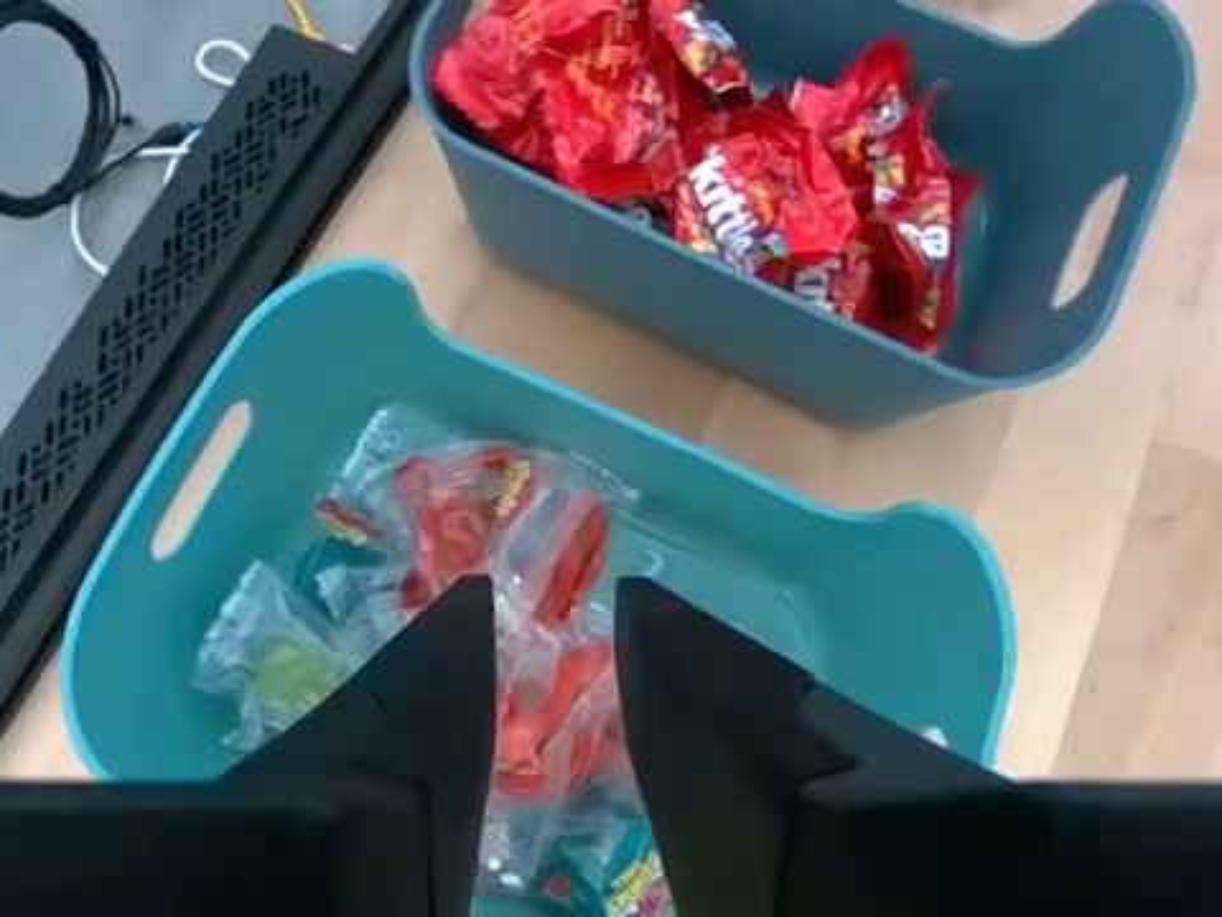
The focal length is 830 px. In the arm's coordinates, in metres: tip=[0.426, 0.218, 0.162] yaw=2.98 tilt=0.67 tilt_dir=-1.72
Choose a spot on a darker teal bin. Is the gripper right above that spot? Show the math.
Darker teal bin: pixel (1062, 110)
Going straight down, the gripper lands at: (541, 677)
Gap right in the picture: about 0.170 m
Gap up in the picture: about 0.174 m
Picture right, in the arm's axes = (cos(yaw), sin(yaw)) = (cos(2.98), sin(2.98)) = (-0.987, 0.161)
Picture up, in the arm's axes = (-sin(yaw), cos(yaw)) = (-0.161, -0.987)
Move = gap right * picture right + gap up * picture up = 0.170 * (-0.987, 0.161) + 0.174 * (-0.161, -0.987) = (-0.196, -0.144) m
New position = tip + move = (0.426, 0.218) + (-0.196, -0.144) = (0.230, 0.074) m
Distance to move = sqrt((-0.196)^2 + (-0.144)^2) = 0.243 m
Lined up (within 0.02 m)? 0.243 >= 0.02, so no
